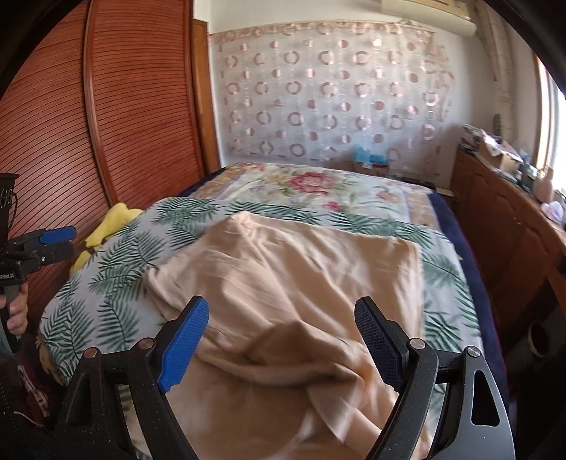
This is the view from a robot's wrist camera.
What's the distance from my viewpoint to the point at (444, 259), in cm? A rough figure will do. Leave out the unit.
27
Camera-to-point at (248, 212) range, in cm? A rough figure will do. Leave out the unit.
38
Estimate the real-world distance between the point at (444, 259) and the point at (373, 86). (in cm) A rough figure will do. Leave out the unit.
180
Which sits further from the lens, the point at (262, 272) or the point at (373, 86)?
point at (373, 86)
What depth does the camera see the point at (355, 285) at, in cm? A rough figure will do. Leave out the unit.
25
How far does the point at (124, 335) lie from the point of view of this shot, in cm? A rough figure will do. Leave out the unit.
20
